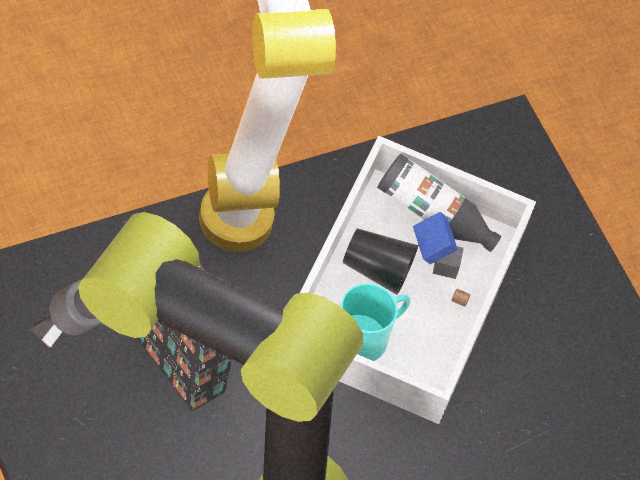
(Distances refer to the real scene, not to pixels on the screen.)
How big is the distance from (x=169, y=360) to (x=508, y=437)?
0.509 meters

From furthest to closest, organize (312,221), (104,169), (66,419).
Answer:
(104,169), (312,221), (66,419)

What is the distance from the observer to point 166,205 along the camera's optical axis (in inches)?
143.46

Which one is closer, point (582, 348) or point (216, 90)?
point (582, 348)

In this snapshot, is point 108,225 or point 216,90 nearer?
point 108,225

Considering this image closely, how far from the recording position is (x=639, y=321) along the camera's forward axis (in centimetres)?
364.7

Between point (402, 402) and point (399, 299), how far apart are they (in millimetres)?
150

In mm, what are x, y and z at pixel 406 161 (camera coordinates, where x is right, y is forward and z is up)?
(131, 3635, 119)

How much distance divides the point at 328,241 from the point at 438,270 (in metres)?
0.185

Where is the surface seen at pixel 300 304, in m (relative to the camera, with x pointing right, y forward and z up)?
(-0.024, 2.929, -0.079)

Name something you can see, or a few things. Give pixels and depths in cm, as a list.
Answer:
- box [435, 238]: 357.9 cm
- mug [374, 315]: 356.9 cm

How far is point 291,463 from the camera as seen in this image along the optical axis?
307.4 cm

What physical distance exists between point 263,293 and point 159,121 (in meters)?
1.051

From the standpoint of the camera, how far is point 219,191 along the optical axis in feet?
11.492

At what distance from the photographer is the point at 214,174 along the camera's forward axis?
3519mm

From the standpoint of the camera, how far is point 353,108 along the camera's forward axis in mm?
4642

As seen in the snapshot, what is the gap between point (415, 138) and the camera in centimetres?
377.1

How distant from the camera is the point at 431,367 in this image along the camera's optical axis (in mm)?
3553
